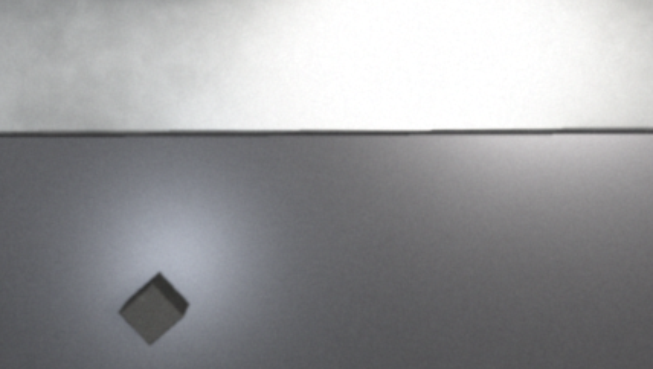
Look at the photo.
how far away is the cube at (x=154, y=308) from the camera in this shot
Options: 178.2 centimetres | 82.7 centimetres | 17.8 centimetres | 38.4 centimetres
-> 38.4 centimetres
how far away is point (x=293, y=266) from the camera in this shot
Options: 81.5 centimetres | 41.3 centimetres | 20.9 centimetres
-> 41.3 centimetres
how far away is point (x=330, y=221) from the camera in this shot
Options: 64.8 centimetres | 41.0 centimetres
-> 41.0 centimetres
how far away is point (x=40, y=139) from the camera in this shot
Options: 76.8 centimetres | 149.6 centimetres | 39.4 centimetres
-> 39.4 centimetres
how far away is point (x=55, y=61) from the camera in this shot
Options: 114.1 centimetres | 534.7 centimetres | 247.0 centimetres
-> 114.1 centimetres
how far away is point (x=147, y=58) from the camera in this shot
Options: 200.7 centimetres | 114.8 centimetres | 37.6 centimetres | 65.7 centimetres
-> 114.8 centimetres
